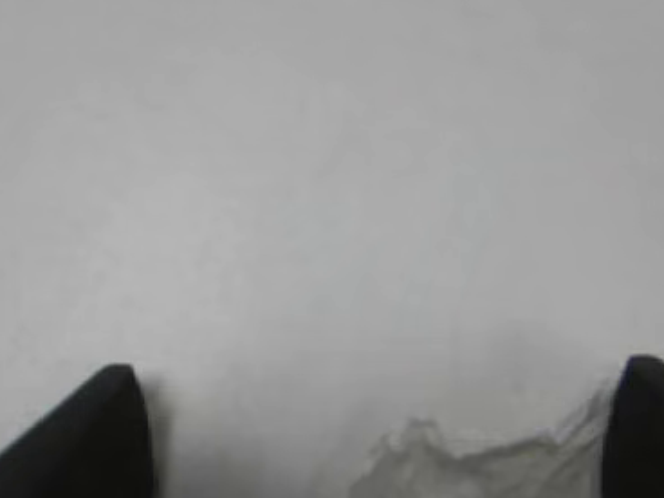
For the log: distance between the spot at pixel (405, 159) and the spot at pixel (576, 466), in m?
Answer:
About 0.047 meters
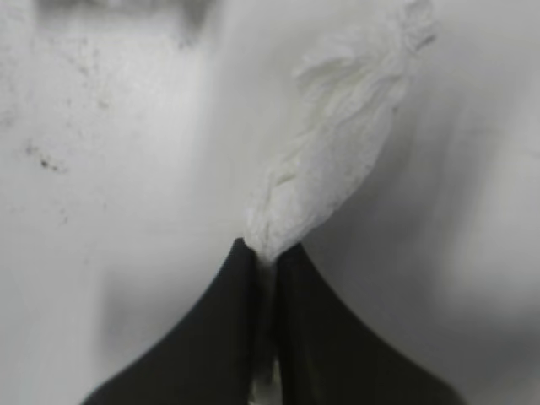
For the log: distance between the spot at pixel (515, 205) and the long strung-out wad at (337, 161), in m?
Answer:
About 0.057 meters
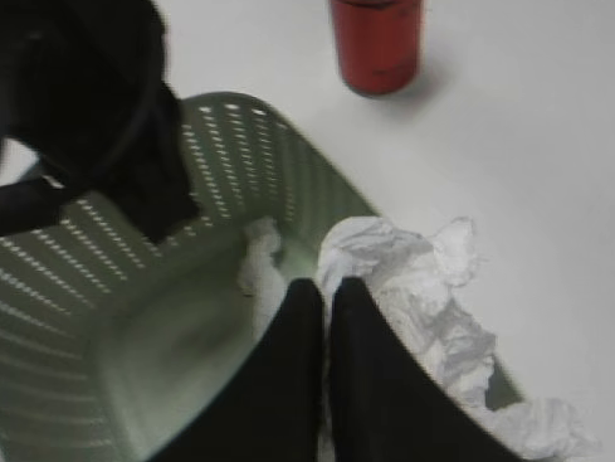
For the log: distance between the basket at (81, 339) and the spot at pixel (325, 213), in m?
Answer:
About 0.147 meters
